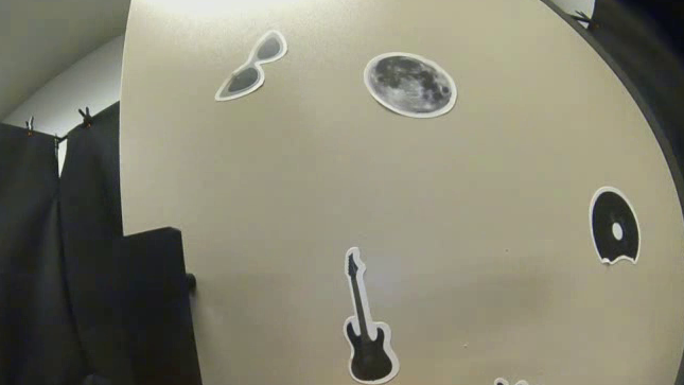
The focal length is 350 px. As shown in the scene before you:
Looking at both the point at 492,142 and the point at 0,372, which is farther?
the point at 0,372

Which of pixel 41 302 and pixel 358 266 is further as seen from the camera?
pixel 41 302

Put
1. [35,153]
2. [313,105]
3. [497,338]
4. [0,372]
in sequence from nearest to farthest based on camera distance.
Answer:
[497,338], [313,105], [0,372], [35,153]

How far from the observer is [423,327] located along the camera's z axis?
12.2 centimetres

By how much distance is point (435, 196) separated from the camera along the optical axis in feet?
0.45

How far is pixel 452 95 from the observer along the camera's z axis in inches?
5.95

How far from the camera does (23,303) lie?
59.0 cm

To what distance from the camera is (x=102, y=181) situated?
2.562 feet

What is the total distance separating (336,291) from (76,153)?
1.10 meters

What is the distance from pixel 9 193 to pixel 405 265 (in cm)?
132.5

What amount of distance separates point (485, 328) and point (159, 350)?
0.416 feet

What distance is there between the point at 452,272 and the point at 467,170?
0.05m

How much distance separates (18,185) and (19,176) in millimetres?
45

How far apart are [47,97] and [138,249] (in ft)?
7.83

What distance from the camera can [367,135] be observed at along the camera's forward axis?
0.496 feet

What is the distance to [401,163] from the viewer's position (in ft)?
0.47

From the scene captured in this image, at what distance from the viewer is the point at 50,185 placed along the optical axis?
2.589ft

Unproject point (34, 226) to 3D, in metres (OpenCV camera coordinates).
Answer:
(-0.909, 0.057, 0.712)

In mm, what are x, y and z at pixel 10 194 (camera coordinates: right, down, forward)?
(-1117, -84, 769)

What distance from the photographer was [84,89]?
1.56 metres

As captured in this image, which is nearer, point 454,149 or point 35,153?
point 454,149

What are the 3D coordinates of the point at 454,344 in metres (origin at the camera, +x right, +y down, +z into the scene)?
(0.049, 0.062, 0.118)

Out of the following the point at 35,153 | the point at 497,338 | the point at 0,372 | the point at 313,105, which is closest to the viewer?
the point at 497,338
